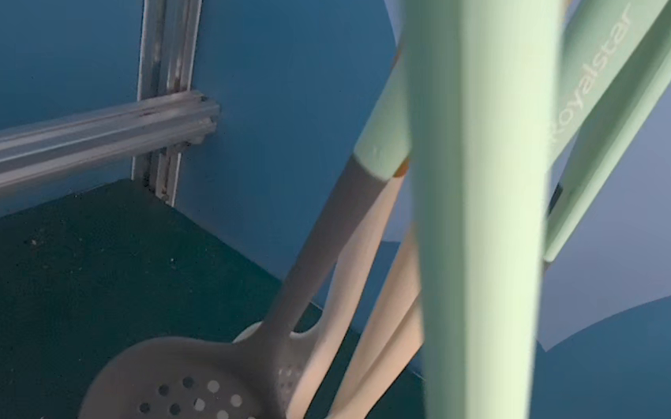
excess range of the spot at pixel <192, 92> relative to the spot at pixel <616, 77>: 47.3 cm
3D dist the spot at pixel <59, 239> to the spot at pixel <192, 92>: 18.2 cm
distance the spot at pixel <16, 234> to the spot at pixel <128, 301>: 9.8 cm
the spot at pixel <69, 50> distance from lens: 52.6 cm
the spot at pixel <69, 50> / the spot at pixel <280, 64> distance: 16.2 cm
